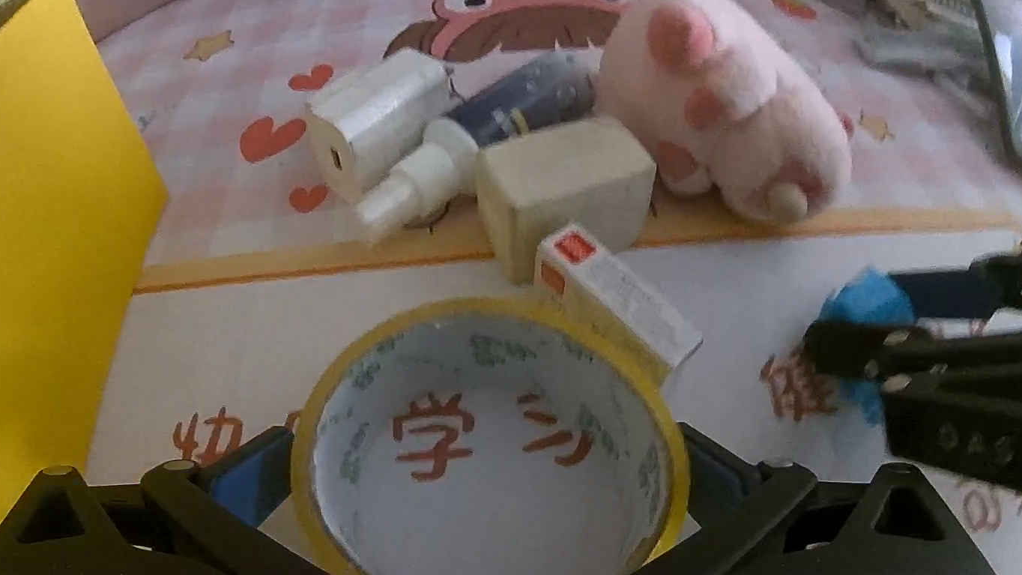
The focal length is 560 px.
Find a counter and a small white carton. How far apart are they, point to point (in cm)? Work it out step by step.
Counter: at (240, 302), depth ≈ 19.2 cm
Small white carton: at (612, 294), depth ≈ 15.4 cm
Difference across the image ≈ 12.5 cm
Depth difference = 19.2 − 15.4 = 3.8 cm
Straight-line distance = √(difference across the image² + depth difference²) = √(12.5² + 3.8²) = 13.1 cm
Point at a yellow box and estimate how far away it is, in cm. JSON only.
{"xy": [9, 241], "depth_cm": 12.4}
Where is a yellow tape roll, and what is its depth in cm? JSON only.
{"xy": [489, 429], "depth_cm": 16.4}
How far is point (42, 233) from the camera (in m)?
0.140
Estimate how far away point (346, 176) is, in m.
0.201
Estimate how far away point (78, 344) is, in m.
0.159
